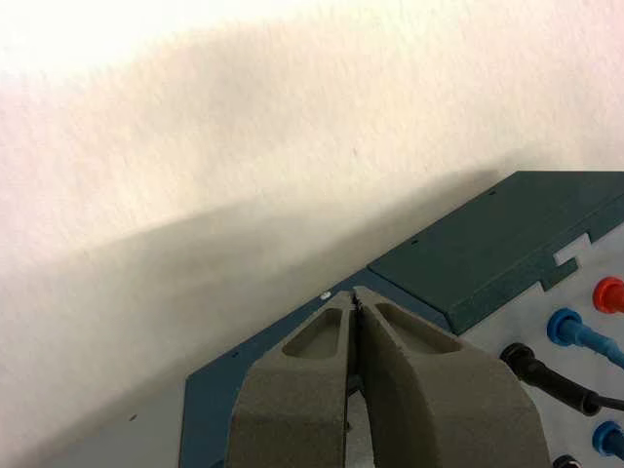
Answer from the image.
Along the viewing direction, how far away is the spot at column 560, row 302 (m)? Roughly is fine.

0.14 m

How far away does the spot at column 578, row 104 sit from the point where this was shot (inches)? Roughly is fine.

9 in

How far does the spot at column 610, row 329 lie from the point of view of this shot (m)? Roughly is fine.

0.15 m

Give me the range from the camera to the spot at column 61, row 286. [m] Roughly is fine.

0.19 m

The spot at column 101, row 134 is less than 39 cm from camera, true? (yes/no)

Yes

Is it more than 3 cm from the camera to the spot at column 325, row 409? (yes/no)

Yes

